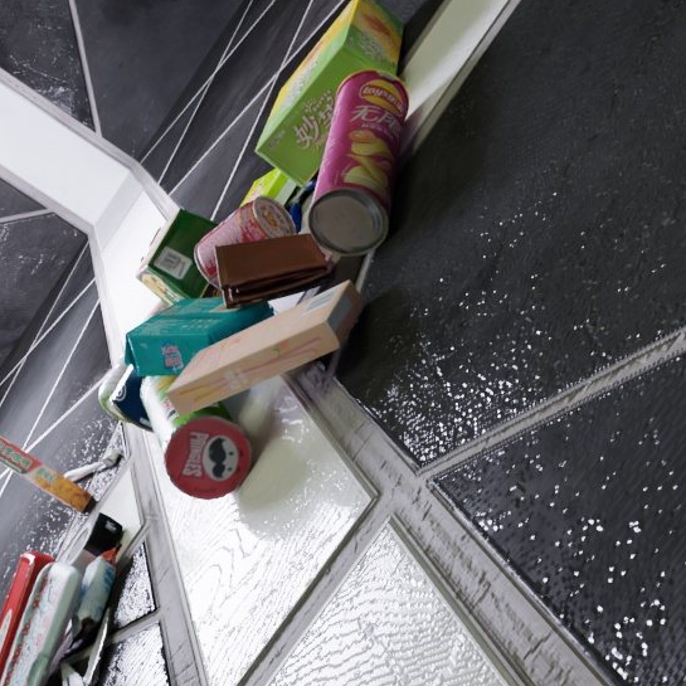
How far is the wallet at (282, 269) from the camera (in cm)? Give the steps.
Edges: (218, 281), (333, 258)
Real size across the line of sight ≈ 11.0 cm
Size in the image = √((333 − 218)² + (281 − 258)²) = 117 px
Focal length ≈ 1150 px
Depth = focal length × real size / size in the image = 1150 × 11.0 / 117 = 108.1 cm
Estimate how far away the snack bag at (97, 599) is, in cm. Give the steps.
Edges: (105, 551), (80, 647)
Real size across the line of sight ≈ 9.4 cm
Size in the image = √((105 − 80)² + (647 − 551)²) = 99 px
Depth = focal length × real size / size in the image = 1150 × 9.4 / 99 = 109.2 cm
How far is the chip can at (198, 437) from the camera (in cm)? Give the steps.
Edges: (170, 376), (214, 499)
Real size across the line of sight ≈ 11.8 cm
Size in the image = √((214 − 170)² + (499 − 376)²) = 131 px
Depth = focal length × real size / size in the image = 1150 × 11.8 / 131 = 103.6 cm
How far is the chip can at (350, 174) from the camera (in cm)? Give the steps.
Edges: (382, 72), (338, 255)
Real size across the line of sight ≈ 16.9 cm
Size in the image = √((382 − 338)² + (255 − 72)²) = 188 px
Depth = focal length × real size / size in the image = 1150 × 16.9 / 188 = 103.4 cm
